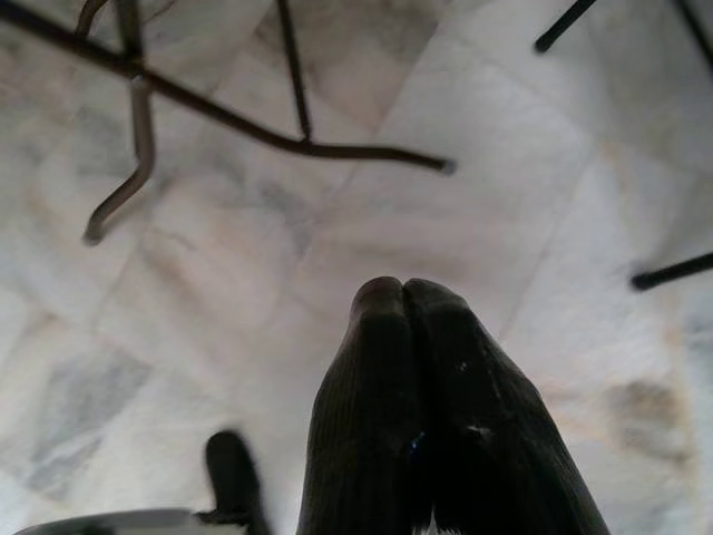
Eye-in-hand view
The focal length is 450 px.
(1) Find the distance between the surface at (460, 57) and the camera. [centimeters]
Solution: 81.2 centimeters
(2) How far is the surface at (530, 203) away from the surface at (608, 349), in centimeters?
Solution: 24.4 centimeters
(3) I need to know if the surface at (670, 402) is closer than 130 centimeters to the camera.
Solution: yep
